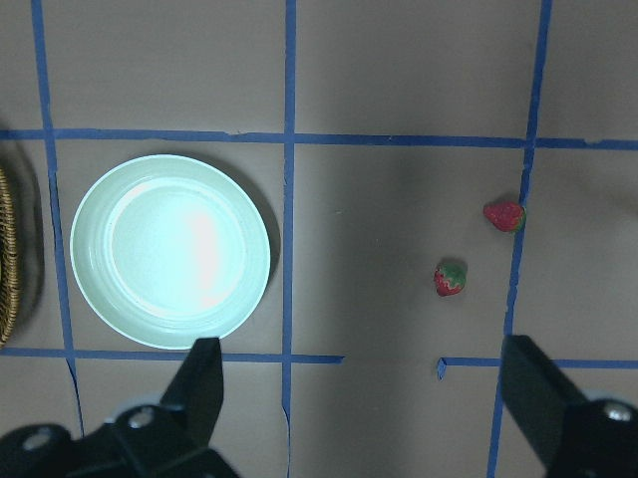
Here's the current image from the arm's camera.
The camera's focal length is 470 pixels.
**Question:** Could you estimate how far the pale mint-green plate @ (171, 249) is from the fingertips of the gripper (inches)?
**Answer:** Distance is 14.4 in.

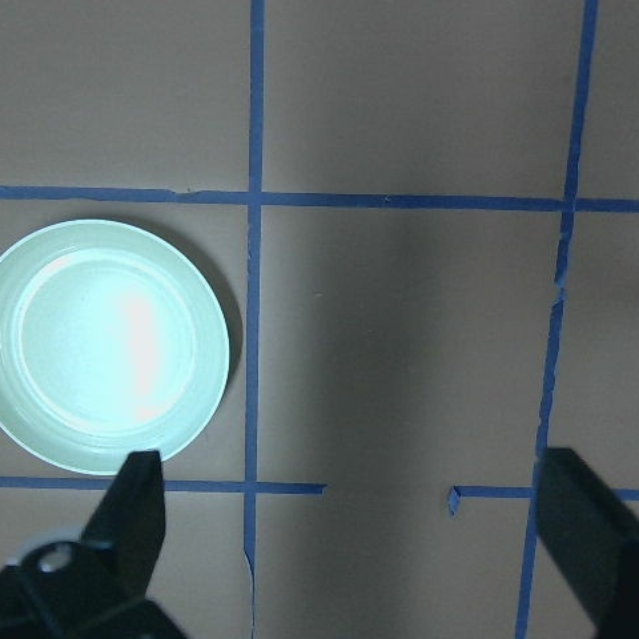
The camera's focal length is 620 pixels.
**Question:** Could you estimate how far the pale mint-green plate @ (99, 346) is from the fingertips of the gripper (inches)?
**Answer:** Distance is 14.8 in.

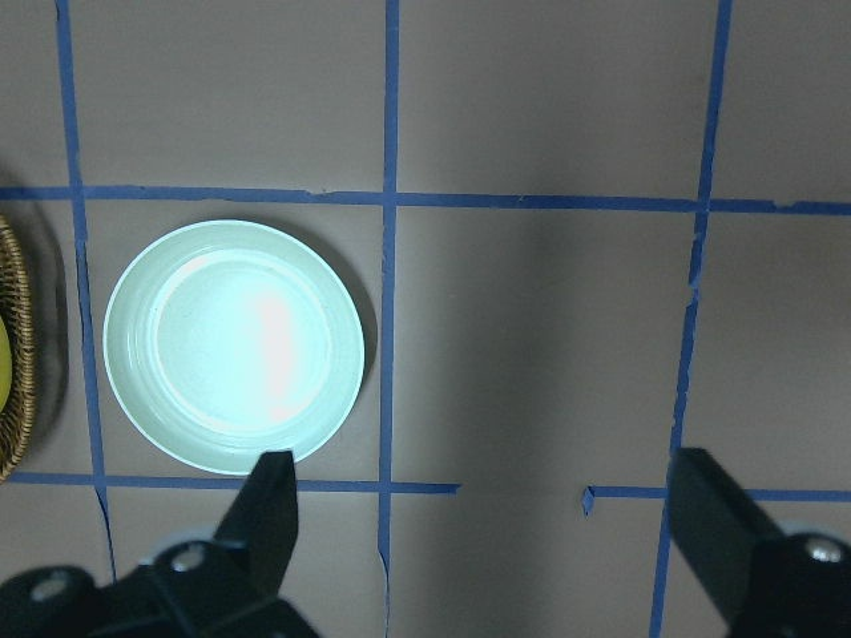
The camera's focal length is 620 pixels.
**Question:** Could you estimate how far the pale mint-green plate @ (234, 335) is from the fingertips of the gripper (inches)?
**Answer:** Distance is 14.7 in.

